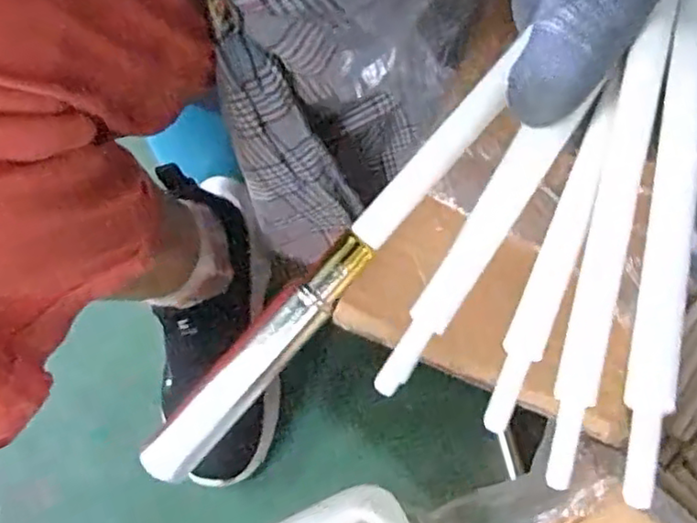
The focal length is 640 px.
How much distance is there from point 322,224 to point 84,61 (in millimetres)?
271

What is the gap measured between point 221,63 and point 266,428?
0.296 m

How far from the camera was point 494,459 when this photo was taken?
1.625ft

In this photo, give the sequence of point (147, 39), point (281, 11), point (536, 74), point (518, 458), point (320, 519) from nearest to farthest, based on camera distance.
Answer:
point (536, 74), point (320, 519), point (147, 39), point (281, 11), point (518, 458)

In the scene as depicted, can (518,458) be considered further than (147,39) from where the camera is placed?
Yes

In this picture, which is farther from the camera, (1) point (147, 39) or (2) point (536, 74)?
(1) point (147, 39)

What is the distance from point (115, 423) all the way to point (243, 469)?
13.6 cm

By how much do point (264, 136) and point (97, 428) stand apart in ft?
1.056

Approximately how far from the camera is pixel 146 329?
627mm

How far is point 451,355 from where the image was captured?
25.0cm

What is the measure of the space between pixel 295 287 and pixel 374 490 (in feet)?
0.366

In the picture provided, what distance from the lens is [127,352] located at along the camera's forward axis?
0.611 m

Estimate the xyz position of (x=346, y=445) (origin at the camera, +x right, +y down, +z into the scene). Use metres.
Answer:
(-0.001, 0.157, 0.529)

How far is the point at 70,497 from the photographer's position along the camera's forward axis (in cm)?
55.1

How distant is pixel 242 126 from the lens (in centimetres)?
40.4

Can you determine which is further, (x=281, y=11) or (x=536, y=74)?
(x=281, y=11)

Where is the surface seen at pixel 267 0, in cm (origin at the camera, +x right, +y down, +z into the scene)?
(-3.7, -12.4, 33.2)

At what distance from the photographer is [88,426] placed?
57.0 cm

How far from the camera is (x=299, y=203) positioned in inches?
18.90

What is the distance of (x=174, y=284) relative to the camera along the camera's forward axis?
1.479 feet

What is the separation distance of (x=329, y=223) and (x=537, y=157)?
342mm

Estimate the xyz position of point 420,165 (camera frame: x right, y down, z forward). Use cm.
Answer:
(2.1, -2.6, 18.1)

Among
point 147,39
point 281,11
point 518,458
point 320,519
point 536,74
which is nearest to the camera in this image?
point 536,74
